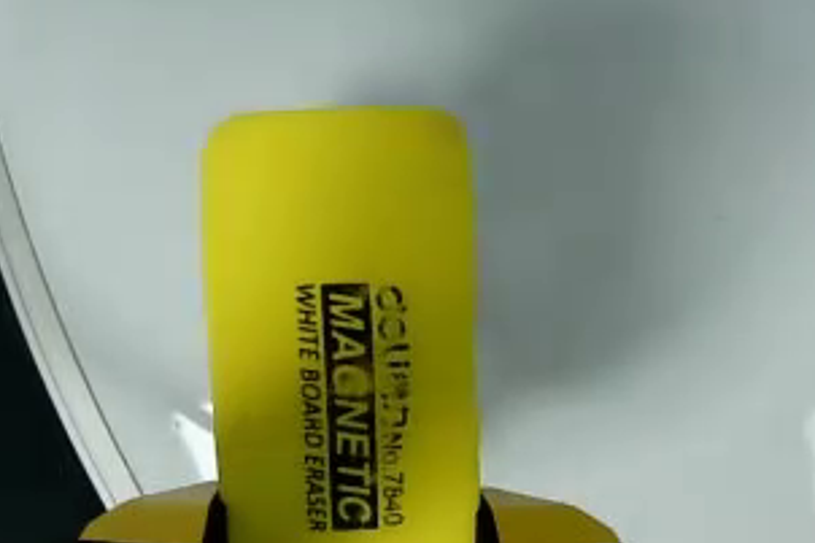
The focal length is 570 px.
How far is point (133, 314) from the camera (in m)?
0.179
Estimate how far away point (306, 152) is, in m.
0.093
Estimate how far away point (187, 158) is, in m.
0.179
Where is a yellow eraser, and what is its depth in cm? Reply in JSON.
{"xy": [341, 209], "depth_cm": 9.3}
